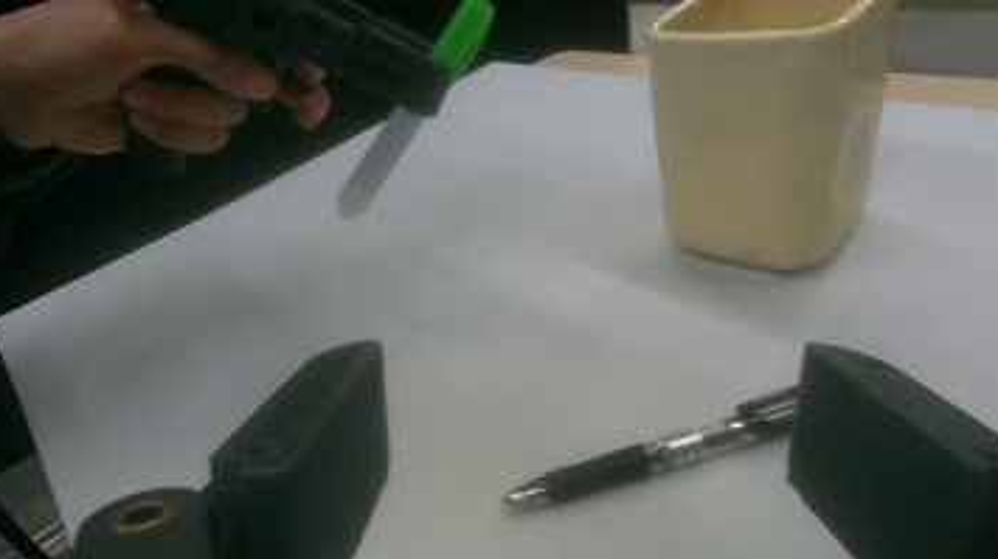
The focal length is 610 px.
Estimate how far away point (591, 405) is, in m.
0.256
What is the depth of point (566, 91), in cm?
53.2
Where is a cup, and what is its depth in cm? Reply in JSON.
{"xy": [768, 66], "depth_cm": 22.5}
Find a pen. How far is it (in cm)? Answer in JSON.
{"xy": [760, 422], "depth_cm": 21.9}
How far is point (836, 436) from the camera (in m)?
0.089
